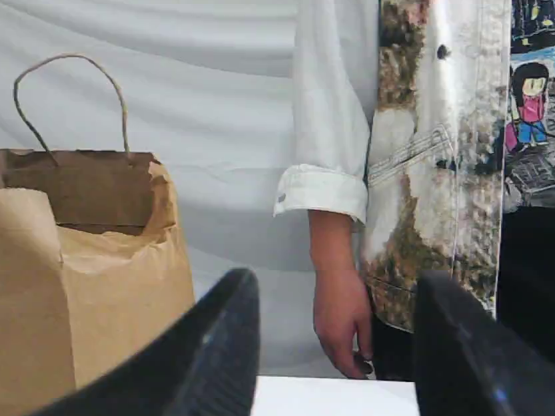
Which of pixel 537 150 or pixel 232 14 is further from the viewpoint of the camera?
pixel 232 14

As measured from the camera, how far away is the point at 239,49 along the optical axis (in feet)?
4.06

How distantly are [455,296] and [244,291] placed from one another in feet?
0.12

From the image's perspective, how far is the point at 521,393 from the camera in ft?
0.23

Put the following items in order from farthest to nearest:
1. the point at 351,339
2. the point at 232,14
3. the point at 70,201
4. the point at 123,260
the point at 232,14 → the point at 351,339 → the point at 70,201 → the point at 123,260

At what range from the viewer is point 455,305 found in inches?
3.84

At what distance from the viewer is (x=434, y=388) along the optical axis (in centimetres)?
10.1

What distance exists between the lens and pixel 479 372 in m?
0.08

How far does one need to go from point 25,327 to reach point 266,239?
0.93 meters

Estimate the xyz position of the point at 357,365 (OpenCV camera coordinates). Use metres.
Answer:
(0.094, 0.184, 0.717)

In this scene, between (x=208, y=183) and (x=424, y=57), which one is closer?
(x=424, y=57)

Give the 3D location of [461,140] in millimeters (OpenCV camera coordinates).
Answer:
(185, -67, 595)

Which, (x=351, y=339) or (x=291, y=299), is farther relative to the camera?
(x=291, y=299)

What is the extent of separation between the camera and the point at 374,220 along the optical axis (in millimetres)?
704

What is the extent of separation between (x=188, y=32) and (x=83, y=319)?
1004 millimetres

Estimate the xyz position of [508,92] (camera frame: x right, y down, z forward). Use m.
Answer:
(0.229, -0.114, 0.580)

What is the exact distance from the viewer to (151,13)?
4.217 ft

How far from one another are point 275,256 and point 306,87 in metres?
0.63

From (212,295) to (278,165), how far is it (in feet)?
3.77

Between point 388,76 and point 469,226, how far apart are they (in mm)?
184

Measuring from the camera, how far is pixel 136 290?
0.39m

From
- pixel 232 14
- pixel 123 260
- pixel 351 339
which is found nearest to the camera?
pixel 123 260

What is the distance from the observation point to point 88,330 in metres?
0.36
